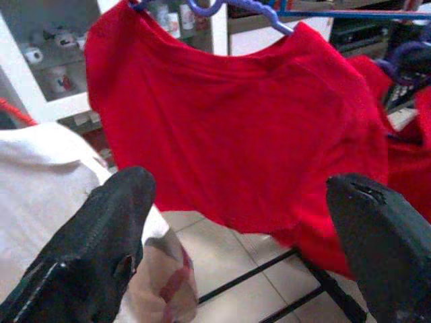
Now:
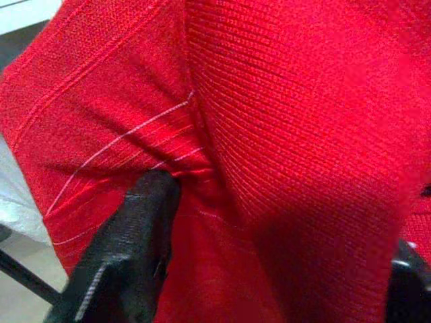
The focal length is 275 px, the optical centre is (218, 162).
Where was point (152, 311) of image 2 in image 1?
on the gripper
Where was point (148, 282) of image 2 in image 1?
on the gripper
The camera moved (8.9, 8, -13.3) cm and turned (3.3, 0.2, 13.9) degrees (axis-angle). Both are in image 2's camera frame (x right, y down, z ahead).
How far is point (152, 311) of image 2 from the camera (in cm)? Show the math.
In image 1: it moves with the camera, so can't triangulate
Depth by eye ≈ 6.9 cm
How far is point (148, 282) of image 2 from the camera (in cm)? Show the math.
In image 1: it moves with the camera, so can't triangulate
Depth by eye ≈ 6.5 cm
